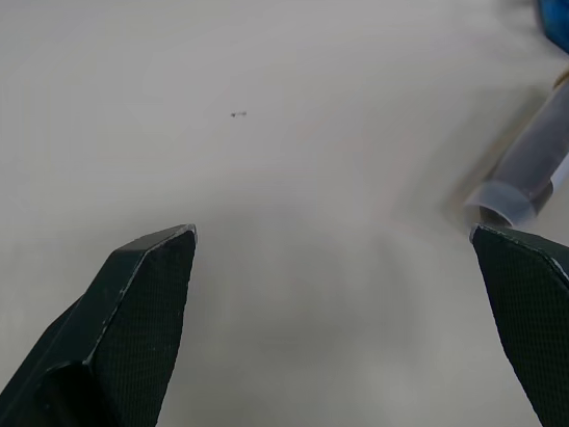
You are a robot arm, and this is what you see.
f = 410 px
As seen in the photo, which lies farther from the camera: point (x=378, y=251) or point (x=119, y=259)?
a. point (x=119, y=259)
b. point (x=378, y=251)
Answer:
b. point (x=378, y=251)
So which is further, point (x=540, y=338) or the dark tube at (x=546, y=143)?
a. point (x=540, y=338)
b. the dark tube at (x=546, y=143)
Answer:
b. the dark tube at (x=546, y=143)
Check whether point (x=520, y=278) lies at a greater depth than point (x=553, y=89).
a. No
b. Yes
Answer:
a. No
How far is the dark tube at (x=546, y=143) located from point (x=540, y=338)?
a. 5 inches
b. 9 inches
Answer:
a. 5 inches
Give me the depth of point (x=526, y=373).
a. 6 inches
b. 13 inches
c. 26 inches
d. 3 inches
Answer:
d. 3 inches
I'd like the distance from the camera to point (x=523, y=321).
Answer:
3 inches
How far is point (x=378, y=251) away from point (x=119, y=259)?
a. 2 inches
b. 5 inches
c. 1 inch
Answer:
b. 5 inches
